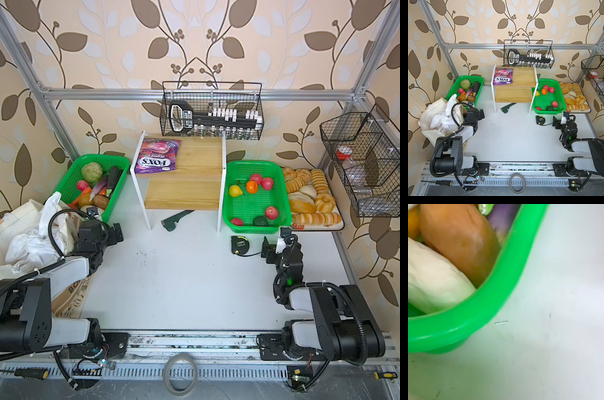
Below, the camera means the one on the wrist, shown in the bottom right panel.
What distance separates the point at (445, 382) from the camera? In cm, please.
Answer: I'd say 18.6 centimetres.
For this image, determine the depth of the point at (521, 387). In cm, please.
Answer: I'd estimate 19.0 centimetres.
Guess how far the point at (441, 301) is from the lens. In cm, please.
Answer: Close to 17.0 centimetres.
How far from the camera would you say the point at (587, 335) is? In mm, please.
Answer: Close to 223 millimetres.
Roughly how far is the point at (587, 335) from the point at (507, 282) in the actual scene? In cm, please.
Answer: Estimated: 12.7 centimetres.
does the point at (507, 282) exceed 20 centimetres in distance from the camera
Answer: no
